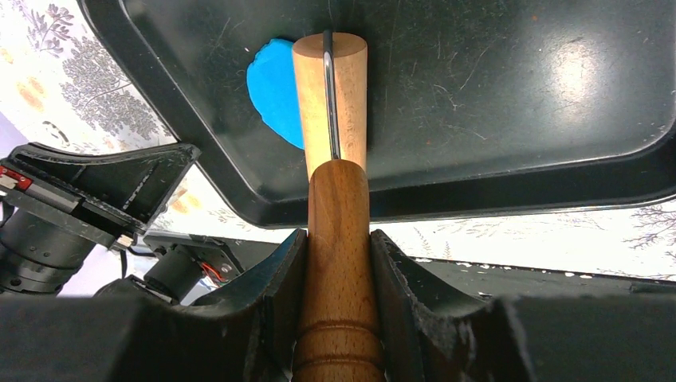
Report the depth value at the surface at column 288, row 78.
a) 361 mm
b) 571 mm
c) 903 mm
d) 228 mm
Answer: d
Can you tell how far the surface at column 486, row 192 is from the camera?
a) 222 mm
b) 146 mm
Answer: a
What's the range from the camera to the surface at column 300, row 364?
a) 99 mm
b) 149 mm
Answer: a
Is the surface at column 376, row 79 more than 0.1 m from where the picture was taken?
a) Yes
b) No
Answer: a
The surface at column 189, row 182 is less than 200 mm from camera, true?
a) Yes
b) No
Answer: b
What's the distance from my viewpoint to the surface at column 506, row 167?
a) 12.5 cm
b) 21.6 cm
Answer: b
